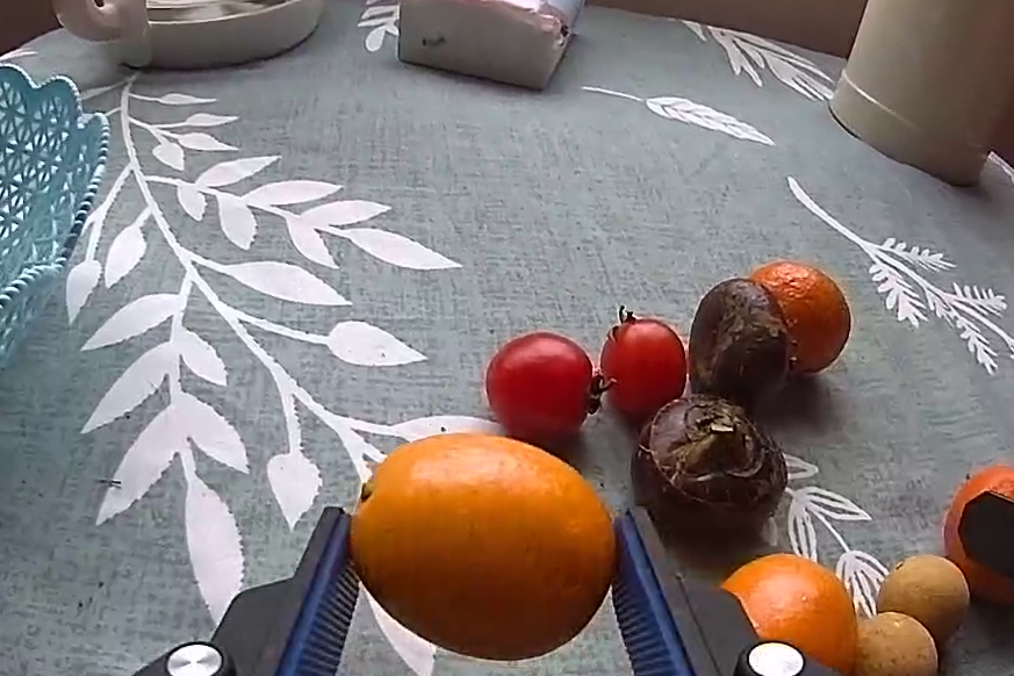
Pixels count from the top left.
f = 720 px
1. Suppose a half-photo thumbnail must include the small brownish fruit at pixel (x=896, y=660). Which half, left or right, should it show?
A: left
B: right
B
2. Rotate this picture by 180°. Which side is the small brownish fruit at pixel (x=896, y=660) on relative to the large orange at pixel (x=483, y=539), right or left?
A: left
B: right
A
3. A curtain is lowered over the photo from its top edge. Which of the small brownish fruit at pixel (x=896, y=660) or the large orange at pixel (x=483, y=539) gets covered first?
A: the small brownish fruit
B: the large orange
B
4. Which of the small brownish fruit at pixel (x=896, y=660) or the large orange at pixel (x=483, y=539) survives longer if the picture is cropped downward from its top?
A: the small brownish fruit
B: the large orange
A
